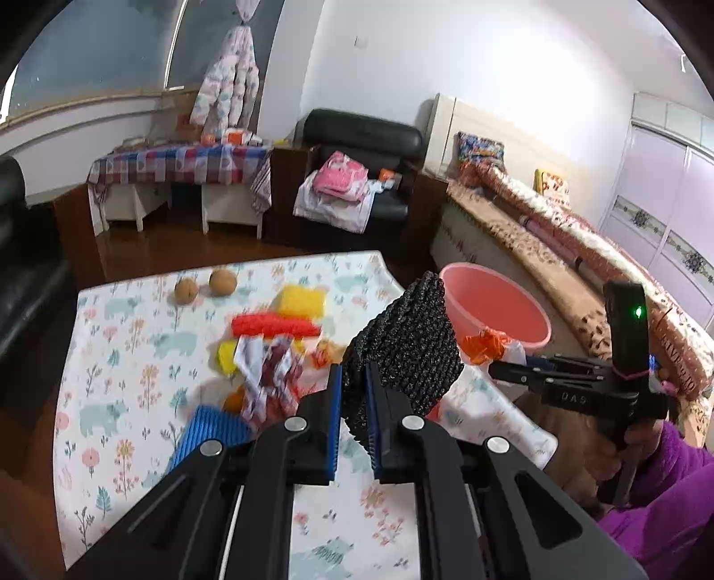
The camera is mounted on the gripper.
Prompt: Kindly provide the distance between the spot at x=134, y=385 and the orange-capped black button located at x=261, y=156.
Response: orange-capped black button not visible

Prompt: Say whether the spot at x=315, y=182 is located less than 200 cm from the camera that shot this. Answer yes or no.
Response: yes

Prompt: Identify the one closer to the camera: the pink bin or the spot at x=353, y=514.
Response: the spot at x=353, y=514

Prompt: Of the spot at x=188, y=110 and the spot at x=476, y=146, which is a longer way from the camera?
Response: the spot at x=476, y=146

